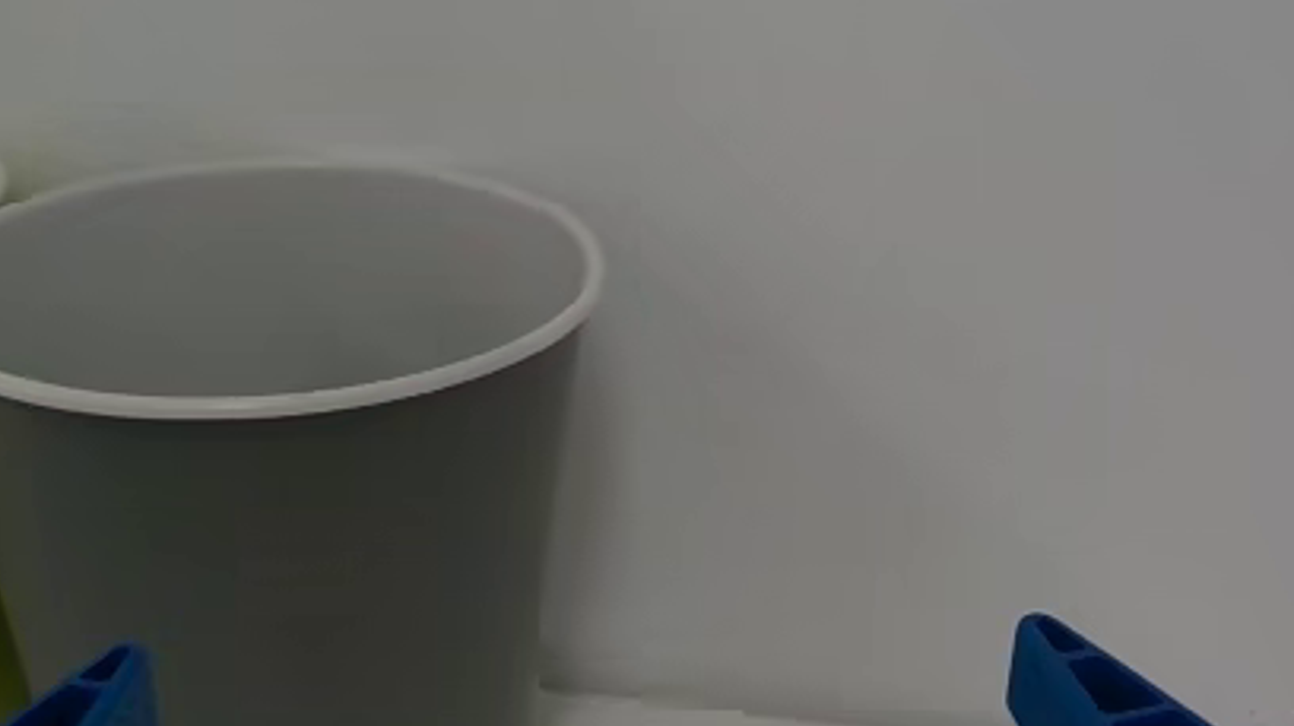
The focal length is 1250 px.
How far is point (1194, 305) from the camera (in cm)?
45.2
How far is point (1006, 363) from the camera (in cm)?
47.2
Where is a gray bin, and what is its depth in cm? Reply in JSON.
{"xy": [321, 470], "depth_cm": 31.1}
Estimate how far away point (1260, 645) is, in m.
0.502
